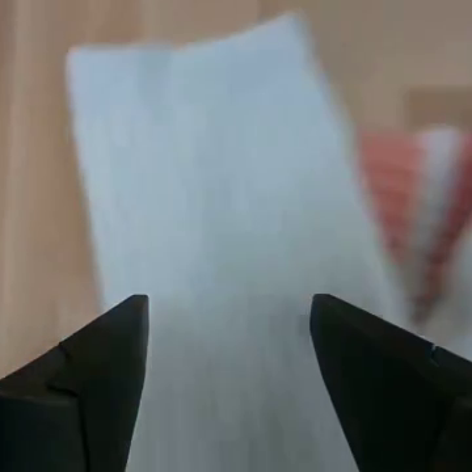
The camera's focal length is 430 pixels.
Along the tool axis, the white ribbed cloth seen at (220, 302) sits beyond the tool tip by 1.9 centimeters.
